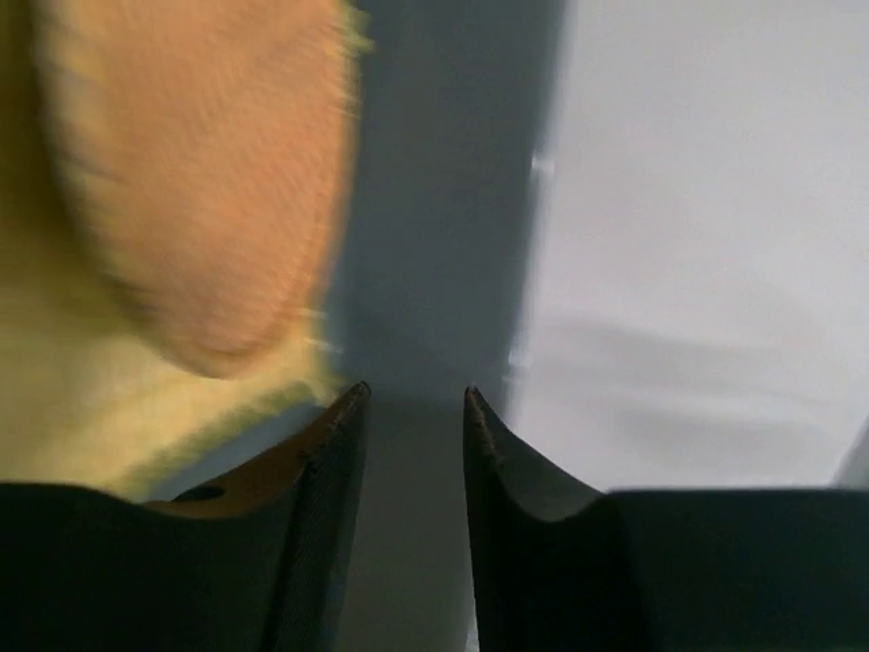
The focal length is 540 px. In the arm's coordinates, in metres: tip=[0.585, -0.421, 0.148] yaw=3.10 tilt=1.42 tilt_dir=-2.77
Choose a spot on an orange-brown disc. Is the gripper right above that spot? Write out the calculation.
Orange-brown disc: at (200, 121)
Where the gripper would land: (112, 358)
Error right in the picture ≈ 0.054 m
Error up in the picture ≈ 0.063 m
Picture right, in the arm's axes = (cos(yaw), sin(yaw)) = (cos(3.10), sin(3.10)) = (-0.999, 0.042)
Picture up, in the arm's axes = (-sin(yaw), cos(yaw)) = (-0.042, -0.999)
Move = error right * picture right + error up * picture up = 0.054 * (-0.999, 0.042) + 0.063 * (-0.042, -0.999) = (-0.057, -0.061) m
Goal = tip + move = (0.585, -0.421) + (-0.057, -0.061) = (0.528, -0.482) m
Length of the move = sqrt((-0.057)^2 + (-0.061)^2) = 0.083 m
Lined up (within 0.02 m)? 0.083 >= 0.02, so no
